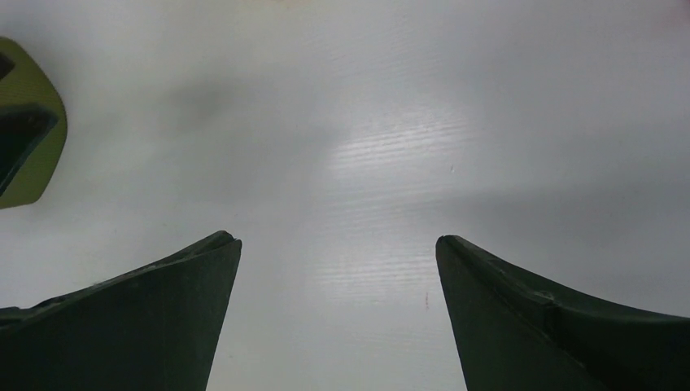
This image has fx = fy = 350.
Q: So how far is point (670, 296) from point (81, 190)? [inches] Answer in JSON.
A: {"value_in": 24.2}
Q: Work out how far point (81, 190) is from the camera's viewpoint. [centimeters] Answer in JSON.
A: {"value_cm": 46.0}
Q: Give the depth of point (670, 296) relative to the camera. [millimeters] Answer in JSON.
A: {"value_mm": 235}
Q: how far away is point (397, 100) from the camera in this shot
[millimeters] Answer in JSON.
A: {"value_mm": 288}
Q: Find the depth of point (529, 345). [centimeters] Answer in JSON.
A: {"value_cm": 7.9}
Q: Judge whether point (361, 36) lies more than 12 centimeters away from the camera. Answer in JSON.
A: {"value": true}
